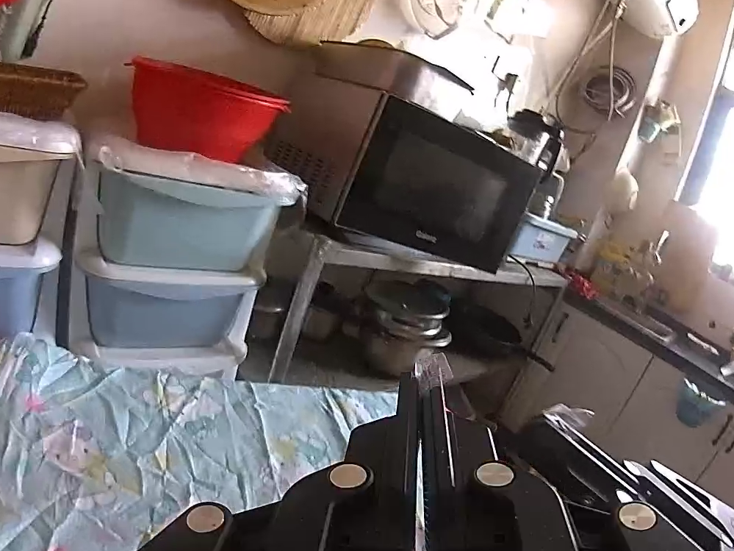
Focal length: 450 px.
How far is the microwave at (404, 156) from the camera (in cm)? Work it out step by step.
Real size ≈ 25.6 cm
Endpoints: (370, 236), (426, 108)
Apparent size = √((426 - 370)² + (236 - 108)²) = 140 px
Distance from the camera = focal length × real size / apparent size = 450 × 25.6 / 140 = 82.3 cm
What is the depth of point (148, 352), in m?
0.668
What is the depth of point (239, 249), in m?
0.704
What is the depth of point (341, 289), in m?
1.276
